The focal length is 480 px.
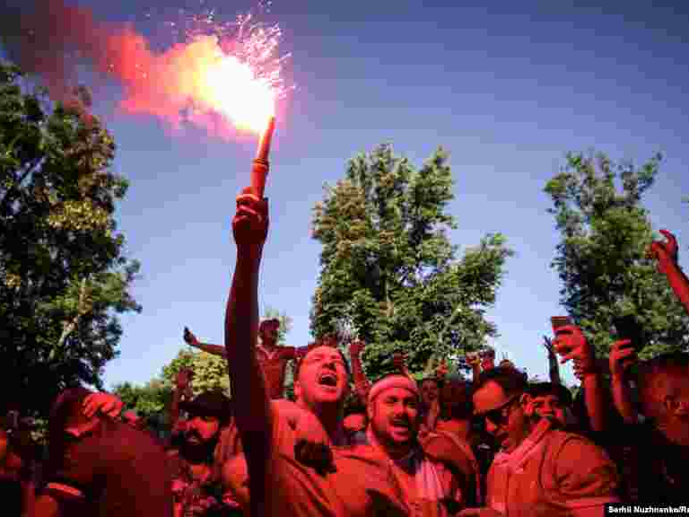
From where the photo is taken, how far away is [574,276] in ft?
105

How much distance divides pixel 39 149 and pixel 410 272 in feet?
60.3

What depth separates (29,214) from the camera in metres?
19.0

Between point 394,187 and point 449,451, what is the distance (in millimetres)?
25361

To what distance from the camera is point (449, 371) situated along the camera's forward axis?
23.1 m

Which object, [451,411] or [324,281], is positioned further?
[324,281]

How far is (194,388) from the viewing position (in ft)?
158

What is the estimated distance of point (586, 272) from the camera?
31001 millimetres

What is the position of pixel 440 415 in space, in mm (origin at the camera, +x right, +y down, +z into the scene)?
(1116, 1815, 5614)

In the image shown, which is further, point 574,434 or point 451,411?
point 451,411

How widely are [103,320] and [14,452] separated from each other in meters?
24.6

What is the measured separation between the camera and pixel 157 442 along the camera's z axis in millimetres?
3190

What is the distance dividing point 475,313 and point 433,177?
842 cm

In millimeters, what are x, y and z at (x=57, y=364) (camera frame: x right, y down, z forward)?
(-13113, 4861, 21842)

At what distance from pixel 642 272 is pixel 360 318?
17.3m

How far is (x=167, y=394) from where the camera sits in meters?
56.3

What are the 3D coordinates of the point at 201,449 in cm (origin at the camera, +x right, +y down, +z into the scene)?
(-150, 200, 504)

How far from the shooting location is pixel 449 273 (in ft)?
84.1

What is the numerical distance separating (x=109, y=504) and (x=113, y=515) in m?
0.06

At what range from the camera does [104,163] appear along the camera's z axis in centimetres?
2024

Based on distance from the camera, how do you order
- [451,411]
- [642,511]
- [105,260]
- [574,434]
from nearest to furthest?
[642,511]
[574,434]
[451,411]
[105,260]

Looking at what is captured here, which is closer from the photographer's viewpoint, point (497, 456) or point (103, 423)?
point (103, 423)

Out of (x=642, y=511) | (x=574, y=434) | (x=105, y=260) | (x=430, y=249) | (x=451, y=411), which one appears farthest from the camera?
(x=430, y=249)
